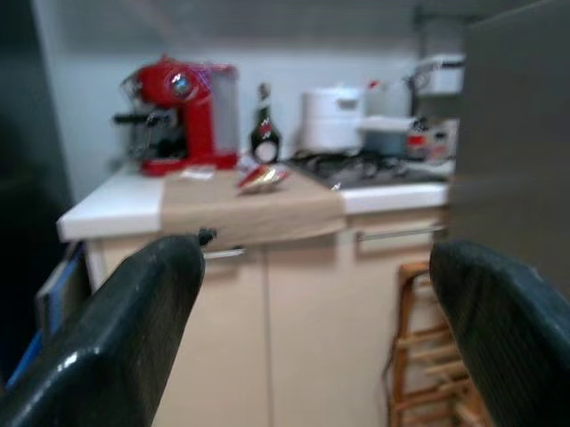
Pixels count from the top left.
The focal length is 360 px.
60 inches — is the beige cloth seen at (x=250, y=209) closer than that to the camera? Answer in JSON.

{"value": true}

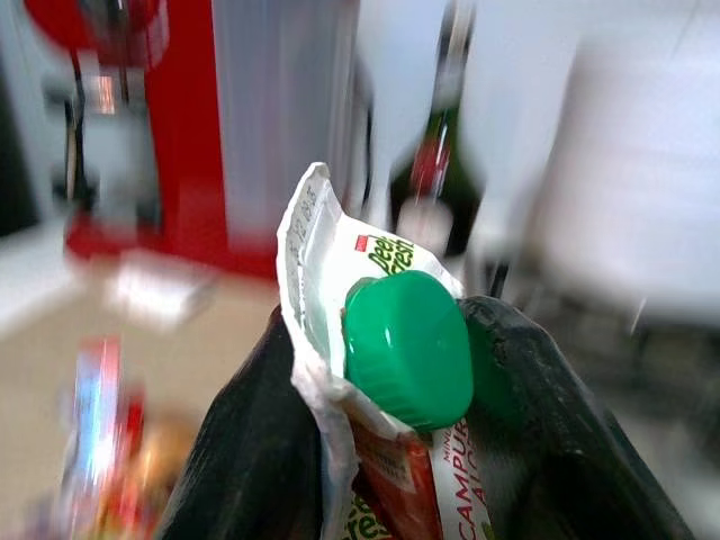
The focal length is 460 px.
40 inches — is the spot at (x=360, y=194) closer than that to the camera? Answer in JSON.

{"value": true}

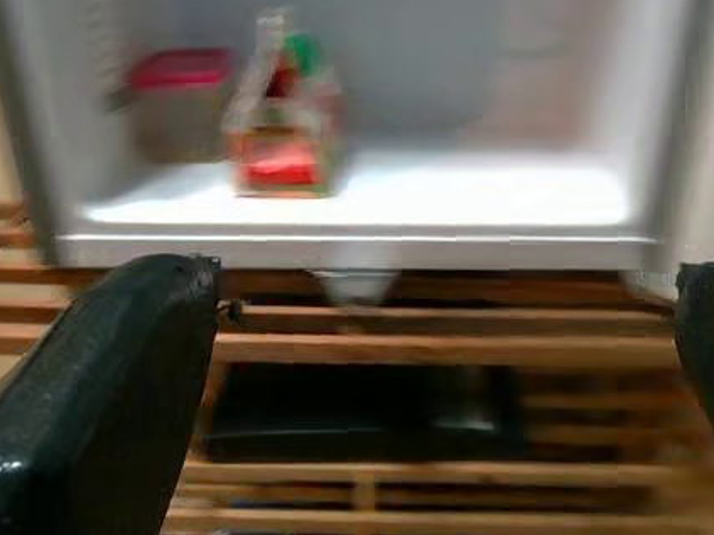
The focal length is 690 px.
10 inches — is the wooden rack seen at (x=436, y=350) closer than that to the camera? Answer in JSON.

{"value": false}

